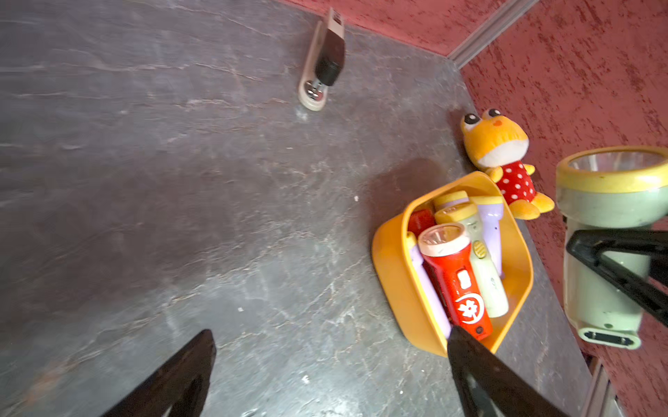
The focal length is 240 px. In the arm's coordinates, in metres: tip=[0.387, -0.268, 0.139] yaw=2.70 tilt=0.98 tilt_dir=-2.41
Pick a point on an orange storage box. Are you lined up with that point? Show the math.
Orange storage box: at (397, 281)
Going straight down, the gripper lands at: (256, 327)
Gap right in the picture ≈ 0.127 m
Gap up in the picture ≈ 0.037 m
Picture right, in the arm's axes = (cos(yaw), sin(yaw)) = (cos(2.70), sin(2.70)) = (-0.904, 0.427)
Picture up, in the arm's axes = (-sin(yaw), cos(yaw)) = (-0.427, -0.904)
Move = gap right × picture right + gap up × picture up = 0.127 × (-0.904, 0.427) + 0.037 × (-0.427, -0.904) = (-0.131, 0.021) m
Goal = tip + move = (0.387, -0.268) + (-0.131, 0.021) = (0.256, -0.247) m
Distance to move = √((-0.131)² + 0.021²) = 0.133 m
Lined up (within 0.02 m)? 0.133 ≥ 0.02, so no
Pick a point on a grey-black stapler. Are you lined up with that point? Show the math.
Grey-black stapler: at (322, 68)
Going straight down, the gripper lands at: (256, 327)
Gap right in the picture ≈ 0.029 m
Gap up in the picture ≈ 0.240 m
Picture right, in the arm's axes = (cos(yaw), sin(yaw)) = (cos(2.70), sin(2.70)) = (-0.904, 0.427)
Picture up, in the arm's axes = (-sin(yaw), cos(yaw)) = (-0.427, -0.904)
Move = gap right × picture right + gap up × picture up = 0.029 × (-0.904, 0.427) + 0.240 × (-0.427, -0.904) = (-0.129, -0.205) m
Goal = tip + move = (0.387, -0.268) + (-0.129, -0.205) = (0.258, -0.473) m
Distance to move = √((-0.129)² + (-0.205)²) = 0.242 m
Lined up (within 0.02 m)? 0.242 ≥ 0.02, so no
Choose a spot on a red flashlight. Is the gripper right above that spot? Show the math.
Red flashlight: at (455, 281)
Going straight down, the gripper lands at: (256, 327)
Gap right in the picture ≈ 0.176 m
Gap up in the picture ≈ 0.035 m
Picture right, in the arm's axes = (cos(yaw), sin(yaw)) = (cos(2.70), sin(2.70)) = (-0.904, 0.427)
Picture up, in the arm's axes = (-sin(yaw), cos(yaw)) = (-0.427, -0.904)
Move = gap right × picture right + gap up × picture up = 0.176 × (-0.904, 0.427) + 0.035 × (-0.427, -0.904) = (-0.174, 0.044) m
Goal = tip + move = (0.387, -0.268) + (-0.174, 0.044) = (0.213, -0.224) m
Distance to move = √((-0.174)² + 0.044²) = 0.179 m
Lined up (within 0.02 m)? 0.179 ≥ 0.02, so no
